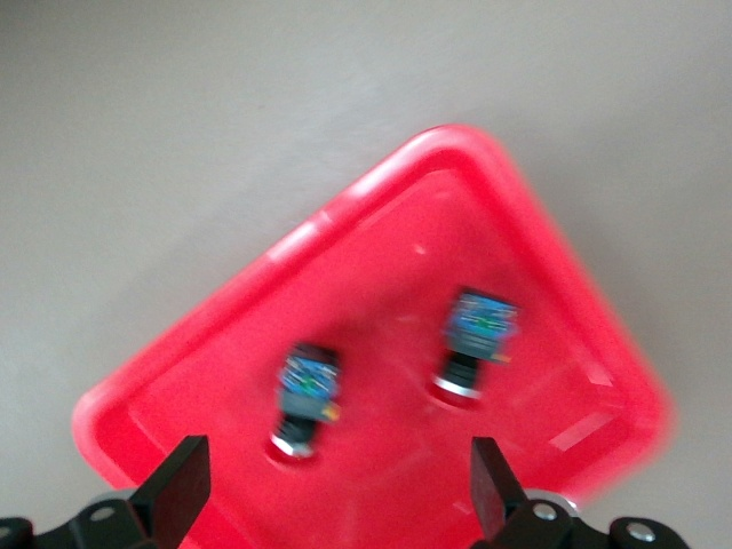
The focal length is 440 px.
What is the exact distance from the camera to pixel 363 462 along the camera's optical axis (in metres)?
0.320

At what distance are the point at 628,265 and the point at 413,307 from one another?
5.79 inches

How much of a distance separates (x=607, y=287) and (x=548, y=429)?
0.108m

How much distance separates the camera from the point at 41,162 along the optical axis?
27.8 centimetres

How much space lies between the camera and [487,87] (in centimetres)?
27.2

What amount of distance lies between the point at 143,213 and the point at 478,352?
0.229 meters

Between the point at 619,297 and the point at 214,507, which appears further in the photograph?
the point at 214,507

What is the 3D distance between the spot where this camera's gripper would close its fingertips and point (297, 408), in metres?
0.118

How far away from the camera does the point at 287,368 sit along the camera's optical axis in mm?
271

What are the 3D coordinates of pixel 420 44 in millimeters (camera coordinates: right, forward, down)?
(31, 267, -142)

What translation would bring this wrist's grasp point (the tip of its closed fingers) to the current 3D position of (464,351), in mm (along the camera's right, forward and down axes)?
(68, 104, -18)

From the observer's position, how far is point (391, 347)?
30.2cm

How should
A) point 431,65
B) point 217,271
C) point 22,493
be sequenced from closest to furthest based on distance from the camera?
point 431,65
point 217,271
point 22,493

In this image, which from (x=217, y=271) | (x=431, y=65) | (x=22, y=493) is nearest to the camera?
(x=431, y=65)

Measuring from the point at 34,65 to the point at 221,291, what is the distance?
17.7cm

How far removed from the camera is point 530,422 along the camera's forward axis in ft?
1.031

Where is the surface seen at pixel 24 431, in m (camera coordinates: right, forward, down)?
(-0.246, 0.313, 0.109)

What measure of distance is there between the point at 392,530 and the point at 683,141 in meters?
0.335

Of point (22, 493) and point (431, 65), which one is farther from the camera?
point (22, 493)

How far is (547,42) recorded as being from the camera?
0.267m

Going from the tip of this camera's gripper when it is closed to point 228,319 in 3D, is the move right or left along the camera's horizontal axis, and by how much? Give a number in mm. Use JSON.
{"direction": "left", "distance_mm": 82}

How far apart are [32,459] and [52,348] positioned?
0.289 ft

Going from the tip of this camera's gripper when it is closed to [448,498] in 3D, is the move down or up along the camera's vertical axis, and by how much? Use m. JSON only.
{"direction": "down", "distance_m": 0.099}

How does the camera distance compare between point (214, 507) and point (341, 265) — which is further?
point (214, 507)

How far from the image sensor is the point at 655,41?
10.52 inches

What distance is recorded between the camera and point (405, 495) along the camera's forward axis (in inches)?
12.81

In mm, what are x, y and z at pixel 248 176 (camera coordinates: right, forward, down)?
(-77, 281, -65)
